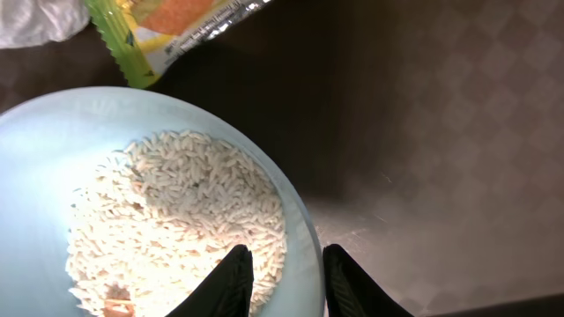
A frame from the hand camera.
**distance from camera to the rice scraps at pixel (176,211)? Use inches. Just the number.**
4.5

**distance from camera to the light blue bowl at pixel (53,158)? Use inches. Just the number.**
4.1

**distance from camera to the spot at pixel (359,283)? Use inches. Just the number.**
2.7

